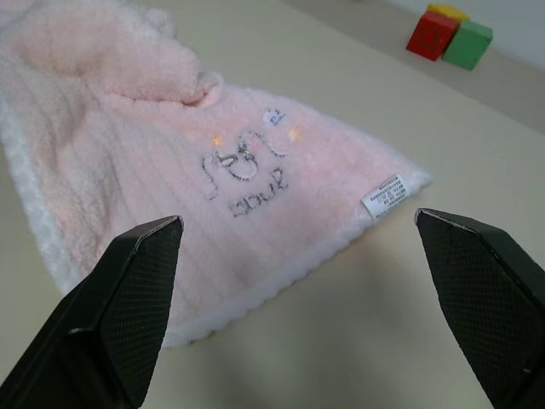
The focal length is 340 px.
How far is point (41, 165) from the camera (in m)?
0.15
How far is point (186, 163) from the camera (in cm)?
19.2
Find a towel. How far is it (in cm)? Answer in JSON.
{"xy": [170, 170], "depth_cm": 18.6}
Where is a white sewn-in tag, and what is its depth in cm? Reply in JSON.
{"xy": [386, 194], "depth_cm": 19.0}
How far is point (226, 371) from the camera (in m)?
0.12
